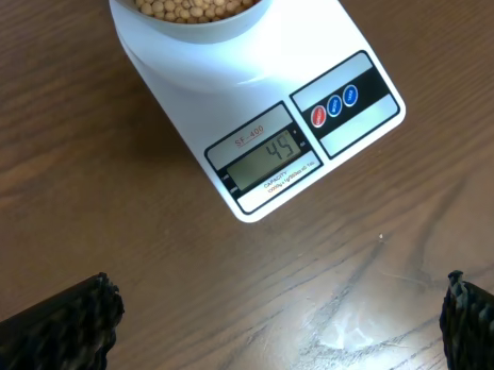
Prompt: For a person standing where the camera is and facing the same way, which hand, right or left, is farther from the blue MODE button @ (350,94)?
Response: Left

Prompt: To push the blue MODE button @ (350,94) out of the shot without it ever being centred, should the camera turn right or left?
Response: Left

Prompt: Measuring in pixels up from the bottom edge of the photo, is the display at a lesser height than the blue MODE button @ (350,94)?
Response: Yes

